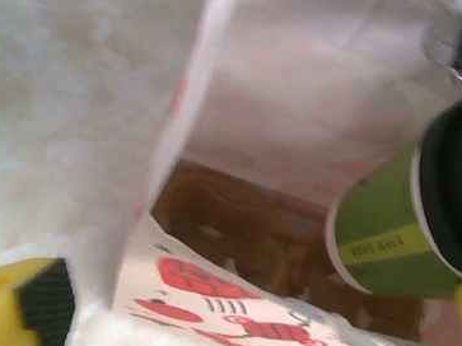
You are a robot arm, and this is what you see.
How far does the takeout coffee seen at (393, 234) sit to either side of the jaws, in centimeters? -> 4.6 to the right
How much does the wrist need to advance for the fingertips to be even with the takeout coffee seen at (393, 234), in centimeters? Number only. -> 9.8
